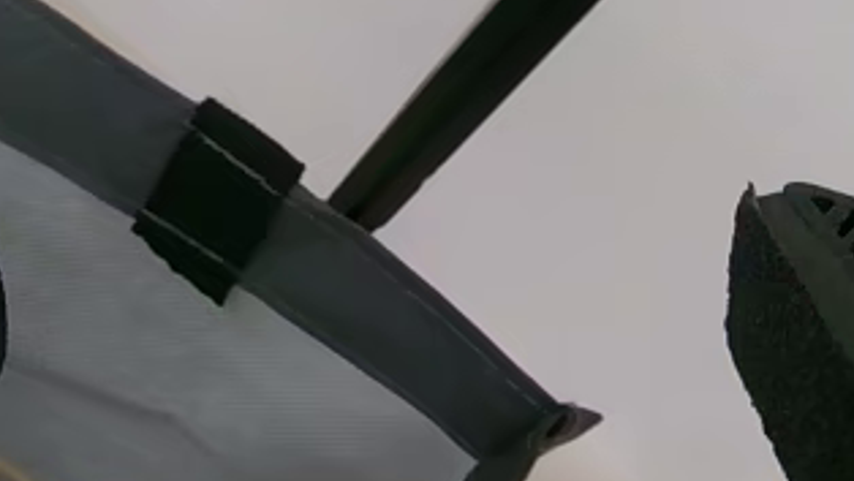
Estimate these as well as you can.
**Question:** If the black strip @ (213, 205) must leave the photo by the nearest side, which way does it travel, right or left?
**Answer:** left

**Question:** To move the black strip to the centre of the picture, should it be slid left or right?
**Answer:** right

